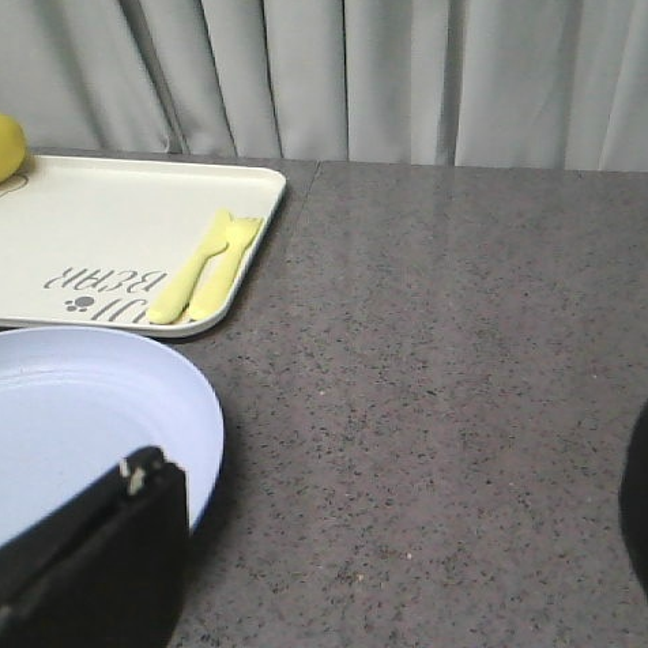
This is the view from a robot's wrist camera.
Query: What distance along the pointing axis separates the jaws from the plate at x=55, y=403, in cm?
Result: Around 24.7 cm.
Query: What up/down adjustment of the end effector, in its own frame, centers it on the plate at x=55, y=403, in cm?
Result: Down 12.0 cm.
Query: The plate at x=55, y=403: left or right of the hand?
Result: Left.
